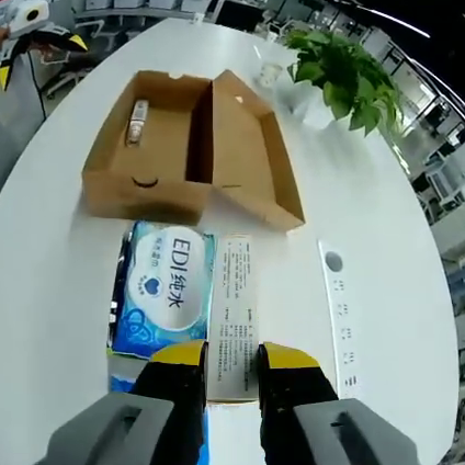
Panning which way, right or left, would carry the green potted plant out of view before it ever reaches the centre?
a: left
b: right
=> a
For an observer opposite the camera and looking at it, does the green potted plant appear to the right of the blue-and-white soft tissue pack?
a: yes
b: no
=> b
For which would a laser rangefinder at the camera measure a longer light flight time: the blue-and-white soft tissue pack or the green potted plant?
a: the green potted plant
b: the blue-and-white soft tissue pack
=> a
